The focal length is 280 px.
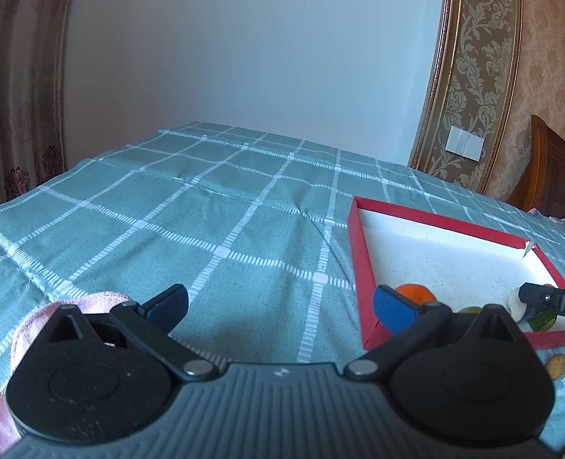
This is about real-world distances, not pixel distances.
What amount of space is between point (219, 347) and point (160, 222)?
15.7 centimetres

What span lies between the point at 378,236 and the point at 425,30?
79.5cm

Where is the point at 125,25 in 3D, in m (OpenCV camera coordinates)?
(-0.508, -0.650, 0.619)

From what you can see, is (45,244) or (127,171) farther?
(127,171)

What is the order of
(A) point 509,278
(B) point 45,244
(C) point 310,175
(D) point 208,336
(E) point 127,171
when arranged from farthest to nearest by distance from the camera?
(C) point 310,175, (E) point 127,171, (A) point 509,278, (B) point 45,244, (D) point 208,336

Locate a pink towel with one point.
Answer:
(36, 315)

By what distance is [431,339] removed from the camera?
7.9 centimetres

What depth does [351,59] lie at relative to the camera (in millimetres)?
722

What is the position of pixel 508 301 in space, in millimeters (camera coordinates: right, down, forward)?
(240, 79, 220)

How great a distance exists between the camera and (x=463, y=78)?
0.690m

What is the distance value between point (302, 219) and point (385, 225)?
0.333 ft

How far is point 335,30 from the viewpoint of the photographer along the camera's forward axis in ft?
2.226

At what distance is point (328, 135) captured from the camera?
84.7 cm

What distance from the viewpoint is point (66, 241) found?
20.7 centimetres

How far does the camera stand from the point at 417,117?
77.1cm

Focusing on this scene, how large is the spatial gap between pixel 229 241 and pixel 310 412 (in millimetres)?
224

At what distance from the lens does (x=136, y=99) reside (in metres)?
0.756

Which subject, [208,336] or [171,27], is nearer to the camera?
[208,336]
